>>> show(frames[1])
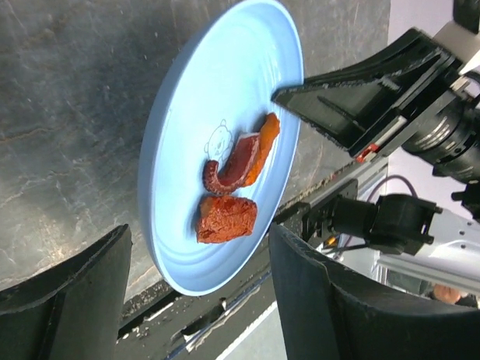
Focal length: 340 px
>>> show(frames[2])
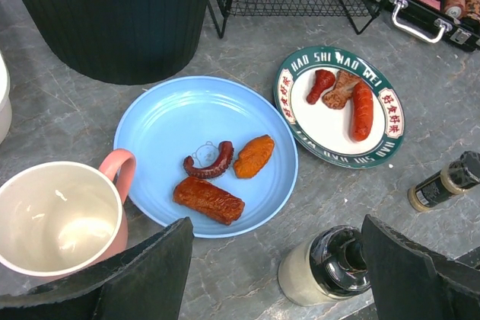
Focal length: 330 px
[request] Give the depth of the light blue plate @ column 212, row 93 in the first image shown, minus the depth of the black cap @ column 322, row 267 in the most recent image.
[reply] -5.6 cm
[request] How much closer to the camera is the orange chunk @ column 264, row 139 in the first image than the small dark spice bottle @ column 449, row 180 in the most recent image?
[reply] 11.5 cm
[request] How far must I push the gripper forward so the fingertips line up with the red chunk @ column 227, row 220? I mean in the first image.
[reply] 5.7 cm
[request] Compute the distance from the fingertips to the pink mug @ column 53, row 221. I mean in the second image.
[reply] 23.1 cm
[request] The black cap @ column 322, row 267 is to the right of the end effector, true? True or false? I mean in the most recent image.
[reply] True
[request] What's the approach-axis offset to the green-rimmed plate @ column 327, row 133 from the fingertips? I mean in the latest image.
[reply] 25.8 cm
